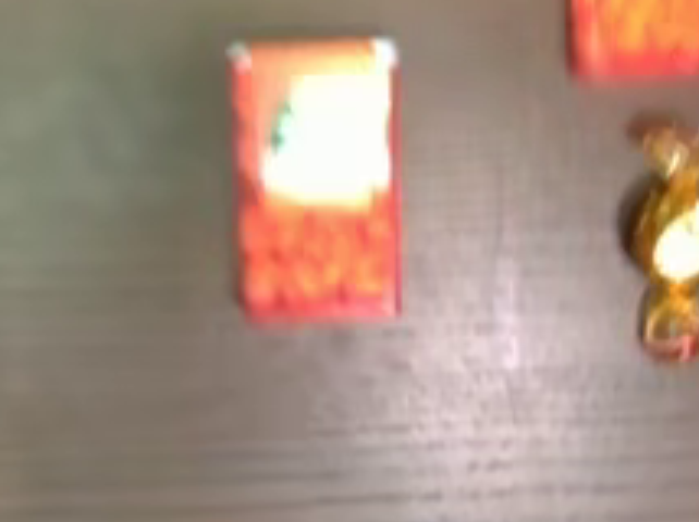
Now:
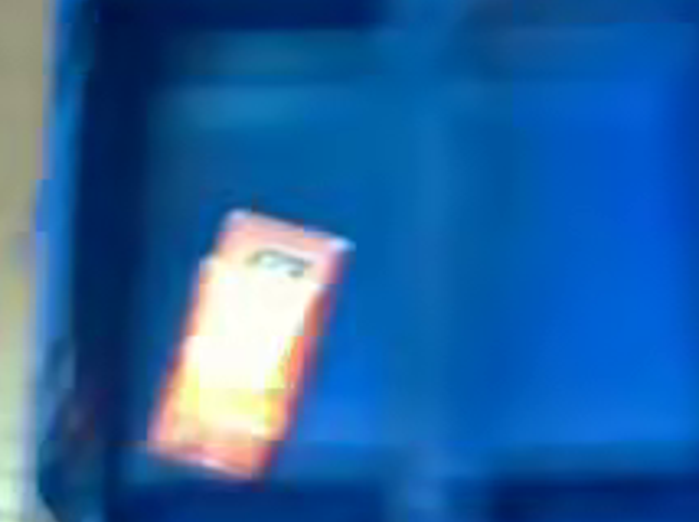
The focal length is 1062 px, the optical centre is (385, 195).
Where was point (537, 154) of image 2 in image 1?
out of view
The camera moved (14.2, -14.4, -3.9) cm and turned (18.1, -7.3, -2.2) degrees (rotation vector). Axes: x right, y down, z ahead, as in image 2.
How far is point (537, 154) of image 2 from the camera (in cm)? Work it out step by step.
Match in image 1: out of view, so can't triangulate
Depth ≈ 34.8 cm
